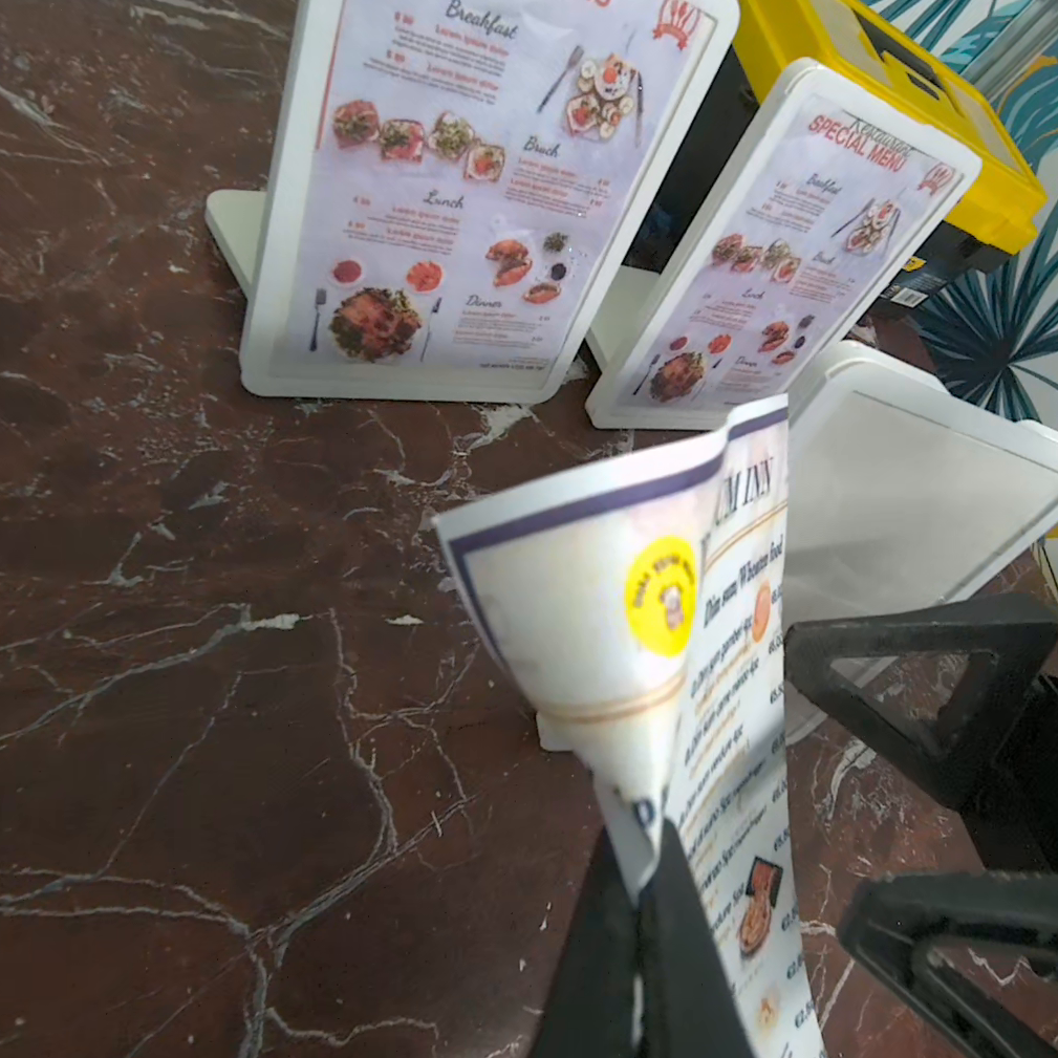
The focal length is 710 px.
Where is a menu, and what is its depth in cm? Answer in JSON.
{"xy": [514, 55], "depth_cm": 27.2}
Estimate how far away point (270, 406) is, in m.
0.328
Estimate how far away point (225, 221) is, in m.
0.342
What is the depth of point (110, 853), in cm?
22.7
